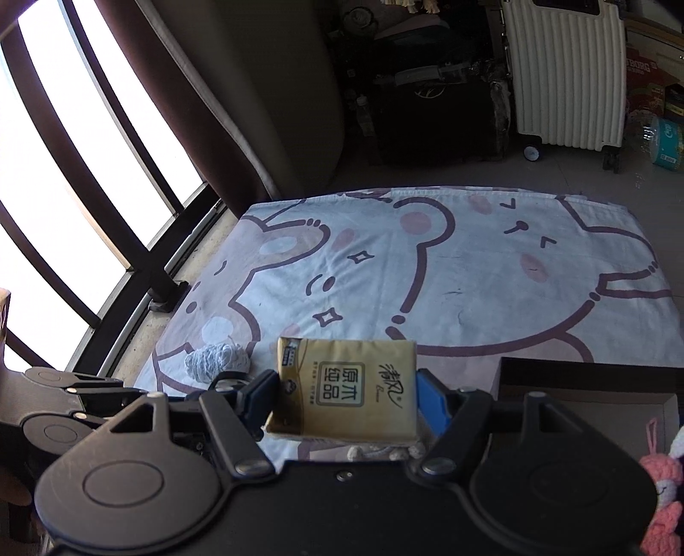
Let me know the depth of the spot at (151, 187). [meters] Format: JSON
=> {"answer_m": 0.551}
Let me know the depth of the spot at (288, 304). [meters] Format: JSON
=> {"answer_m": 0.399}
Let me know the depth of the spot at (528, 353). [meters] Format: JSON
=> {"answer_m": 0.266}
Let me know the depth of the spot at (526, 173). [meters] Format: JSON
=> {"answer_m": 0.730}
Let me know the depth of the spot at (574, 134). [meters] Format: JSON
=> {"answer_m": 0.643}
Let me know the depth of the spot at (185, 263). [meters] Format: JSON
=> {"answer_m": 0.688}
